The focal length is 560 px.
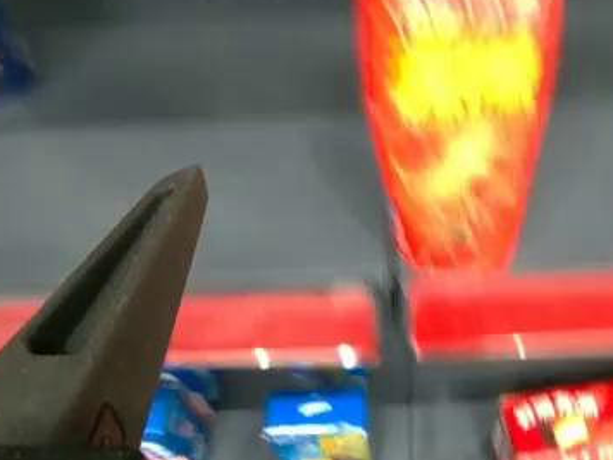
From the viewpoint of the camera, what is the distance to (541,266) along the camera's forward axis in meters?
0.295

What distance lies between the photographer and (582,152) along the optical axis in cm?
34.0

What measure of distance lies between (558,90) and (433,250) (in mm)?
184

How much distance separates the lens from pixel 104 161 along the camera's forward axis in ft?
1.332

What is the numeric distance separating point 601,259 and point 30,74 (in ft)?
1.419

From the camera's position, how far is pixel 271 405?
1.891 feet

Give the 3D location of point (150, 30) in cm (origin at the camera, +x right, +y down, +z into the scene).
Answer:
(-13.1, -17.1, 50.0)

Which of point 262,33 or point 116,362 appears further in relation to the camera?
point 262,33

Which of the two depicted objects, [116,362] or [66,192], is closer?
[116,362]

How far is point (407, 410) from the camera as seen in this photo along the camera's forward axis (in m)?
0.673

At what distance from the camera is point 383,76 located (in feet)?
0.754

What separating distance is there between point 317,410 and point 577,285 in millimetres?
335

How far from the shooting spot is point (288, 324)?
13.19 inches

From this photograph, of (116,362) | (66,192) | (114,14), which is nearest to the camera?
(116,362)

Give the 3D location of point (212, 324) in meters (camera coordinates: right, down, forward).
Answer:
(-0.052, 0.054, 0.339)

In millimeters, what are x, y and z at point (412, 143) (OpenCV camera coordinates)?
(46, -38, 245)

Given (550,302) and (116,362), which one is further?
(550,302)

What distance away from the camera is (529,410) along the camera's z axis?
541mm

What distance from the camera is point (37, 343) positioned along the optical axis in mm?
85

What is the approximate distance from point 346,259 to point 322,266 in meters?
0.014

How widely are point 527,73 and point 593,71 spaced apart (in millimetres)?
217

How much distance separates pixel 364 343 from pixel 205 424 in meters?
0.388

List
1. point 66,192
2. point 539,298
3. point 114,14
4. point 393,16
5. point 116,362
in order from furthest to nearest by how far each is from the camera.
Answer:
point 114,14 > point 66,192 > point 539,298 > point 393,16 > point 116,362
